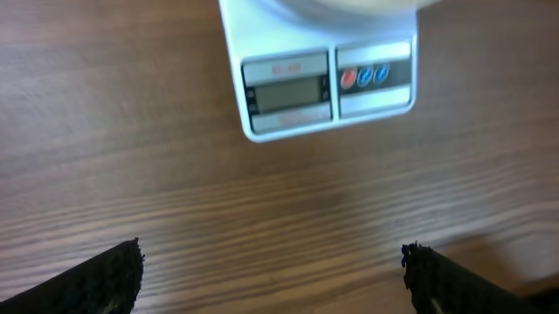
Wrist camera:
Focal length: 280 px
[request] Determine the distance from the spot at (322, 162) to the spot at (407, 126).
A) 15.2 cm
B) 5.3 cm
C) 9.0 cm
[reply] C
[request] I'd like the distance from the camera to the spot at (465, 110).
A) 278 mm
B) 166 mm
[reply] A
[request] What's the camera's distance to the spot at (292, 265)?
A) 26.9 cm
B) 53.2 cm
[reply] A
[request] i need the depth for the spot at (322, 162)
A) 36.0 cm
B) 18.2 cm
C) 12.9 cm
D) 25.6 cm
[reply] D
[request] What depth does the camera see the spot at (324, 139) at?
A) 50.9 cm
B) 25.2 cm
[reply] B
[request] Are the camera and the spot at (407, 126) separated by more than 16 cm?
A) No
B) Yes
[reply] B
